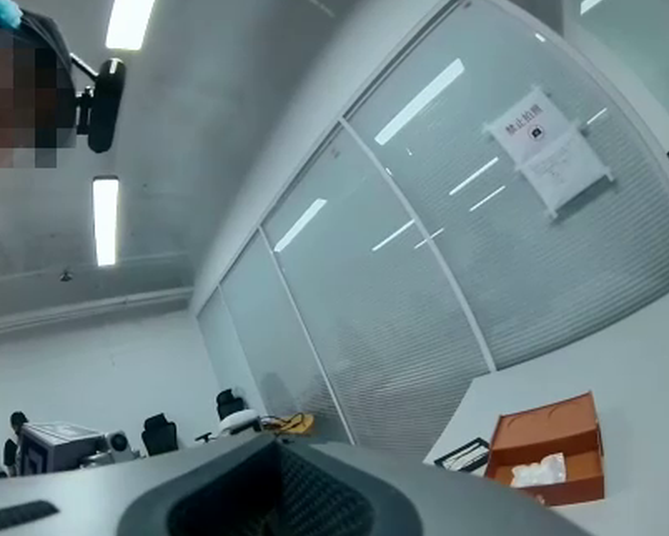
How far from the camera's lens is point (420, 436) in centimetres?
130.0

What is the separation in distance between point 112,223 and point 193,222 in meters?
1.336

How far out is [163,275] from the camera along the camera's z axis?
123.86 inches

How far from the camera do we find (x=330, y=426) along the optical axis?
1.734m

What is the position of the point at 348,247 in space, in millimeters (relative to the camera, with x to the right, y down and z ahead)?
(88, -128, 1578)

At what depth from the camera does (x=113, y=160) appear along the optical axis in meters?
1.882

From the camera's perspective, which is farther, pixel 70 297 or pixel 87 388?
pixel 70 297

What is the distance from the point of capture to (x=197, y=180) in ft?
8.582

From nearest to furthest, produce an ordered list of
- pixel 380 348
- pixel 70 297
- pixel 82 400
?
pixel 380 348, pixel 82 400, pixel 70 297

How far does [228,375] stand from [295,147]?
263.9cm

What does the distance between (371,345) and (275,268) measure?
998mm

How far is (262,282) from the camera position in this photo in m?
2.157

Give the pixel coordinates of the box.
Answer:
(553,448)

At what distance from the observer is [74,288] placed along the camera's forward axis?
2290 mm

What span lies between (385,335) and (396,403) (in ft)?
1.417

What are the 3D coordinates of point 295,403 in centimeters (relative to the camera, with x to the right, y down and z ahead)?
(-30.7, 118.7, 198.0)

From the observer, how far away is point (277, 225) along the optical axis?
77.94 inches

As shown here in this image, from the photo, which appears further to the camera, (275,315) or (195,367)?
(195,367)
